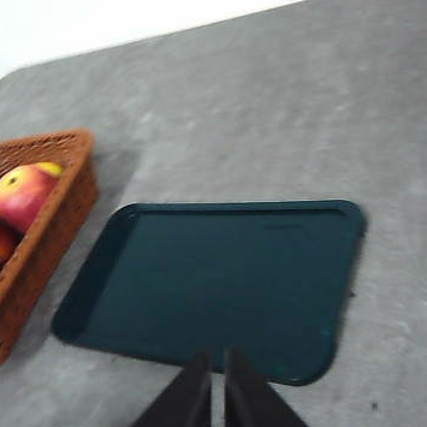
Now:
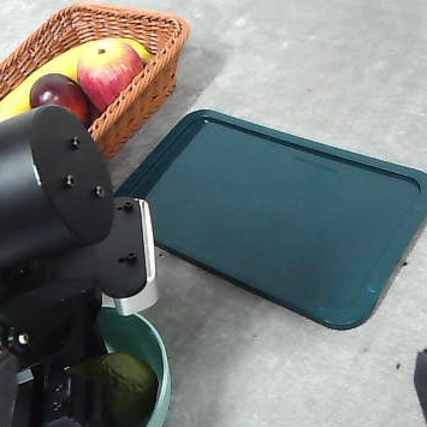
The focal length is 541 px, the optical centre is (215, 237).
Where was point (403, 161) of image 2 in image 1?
[324, 196]
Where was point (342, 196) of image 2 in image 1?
[275, 247]
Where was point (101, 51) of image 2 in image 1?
[12, 180]
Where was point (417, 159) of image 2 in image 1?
[337, 189]
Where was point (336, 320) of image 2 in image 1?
[300, 375]
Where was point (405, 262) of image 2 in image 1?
[353, 293]
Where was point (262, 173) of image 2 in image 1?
[195, 249]
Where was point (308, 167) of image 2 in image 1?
[237, 229]
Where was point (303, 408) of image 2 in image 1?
out of view
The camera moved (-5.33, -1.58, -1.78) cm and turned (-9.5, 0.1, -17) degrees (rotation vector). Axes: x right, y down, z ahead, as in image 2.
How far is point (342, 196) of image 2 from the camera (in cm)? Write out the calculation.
Same point in image 1: (275, 247)
Lens distortion: small
With the camera's turn undone = (275, 247) rotated by (9.5, -0.1, 17) degrees = (282, 175)
Parallax in x = 282 - 342 = -60 px
Pixels from centre = 282 - 215 = 67 px
Depth = (focal length * move right - pixels from centre * move ahead) / parallax = (541 * (-5.33) - 67 * (-1.78)) / (-60) = (-2883.53 - (-119.26)) / (-60) = -2764.27 / (-60) = 46.1 cm
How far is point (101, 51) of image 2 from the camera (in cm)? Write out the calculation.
Same point in image 1: (12, 180)
Lens distortion: small
With the camera's turn undone = (12, 180) rotated by (9.5, -0.1, 17) degrees = (43, 28)
Parallax in x = 43 - 101 = -58 px
Pixels from centre = 43 - 215 = -172 px
Depth = (focal length * move right - pixels from centre * move ahead) / parallax = (541 * (-5.33) - (-172) * (-1.78)) / (-58) = (-2883.53 - 306.16) / (-58) = -3189.69 / (-58) = 55.0 cm
